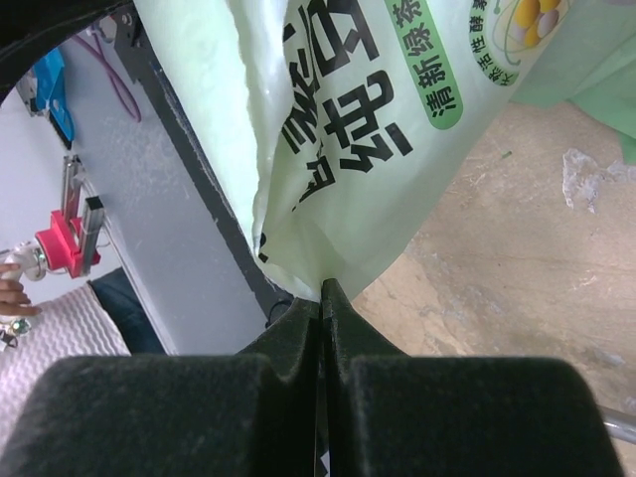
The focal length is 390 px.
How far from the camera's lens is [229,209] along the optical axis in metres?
0.483

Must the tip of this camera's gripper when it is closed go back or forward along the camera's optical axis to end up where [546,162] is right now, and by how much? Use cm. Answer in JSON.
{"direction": "forward", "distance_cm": 7.6}

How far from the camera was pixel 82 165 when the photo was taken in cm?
85.4

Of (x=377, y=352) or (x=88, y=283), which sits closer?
(x=377, y=352)

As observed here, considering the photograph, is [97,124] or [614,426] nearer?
[614,426]

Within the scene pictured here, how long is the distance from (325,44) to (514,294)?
219 mm

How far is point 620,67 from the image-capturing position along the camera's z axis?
0.189 m

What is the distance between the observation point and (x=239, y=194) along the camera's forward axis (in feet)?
0.355

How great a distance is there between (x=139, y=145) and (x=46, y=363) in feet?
1.850

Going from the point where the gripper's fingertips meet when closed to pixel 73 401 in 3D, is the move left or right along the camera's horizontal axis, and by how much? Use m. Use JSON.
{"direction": "left", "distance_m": 0.020}

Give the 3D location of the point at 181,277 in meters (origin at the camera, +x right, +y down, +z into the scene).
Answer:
(-0.241, 0.057, 0.656)

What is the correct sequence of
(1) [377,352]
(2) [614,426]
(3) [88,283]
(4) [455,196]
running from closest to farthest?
1. (1) [377,352]
2. (2) [614,426]
3. (4) [455,196]
4. (3) [88,283]

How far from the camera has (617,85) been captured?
0.630 feet

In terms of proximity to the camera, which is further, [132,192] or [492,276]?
[132,192]

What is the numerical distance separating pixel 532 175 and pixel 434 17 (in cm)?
15.1

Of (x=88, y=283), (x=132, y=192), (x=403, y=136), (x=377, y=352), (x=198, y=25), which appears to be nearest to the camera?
(x=377, y=352)

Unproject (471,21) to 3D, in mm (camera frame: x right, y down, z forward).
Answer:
(43, -66, 114)

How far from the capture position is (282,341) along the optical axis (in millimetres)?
86

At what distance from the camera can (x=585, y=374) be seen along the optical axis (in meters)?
0.249

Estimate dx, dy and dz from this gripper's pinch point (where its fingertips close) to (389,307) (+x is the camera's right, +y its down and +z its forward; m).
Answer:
(0.059, 0.042, 0.204)

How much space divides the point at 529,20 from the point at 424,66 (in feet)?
0.109

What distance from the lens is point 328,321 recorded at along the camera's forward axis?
0.327ft

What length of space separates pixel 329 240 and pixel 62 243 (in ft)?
3.597

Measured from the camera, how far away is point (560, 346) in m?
0.255

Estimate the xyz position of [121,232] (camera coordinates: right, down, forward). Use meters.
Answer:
(-0.423, -0.025, 0.809)

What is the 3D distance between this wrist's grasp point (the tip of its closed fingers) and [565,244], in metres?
0.169

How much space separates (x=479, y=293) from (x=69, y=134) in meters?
0.878
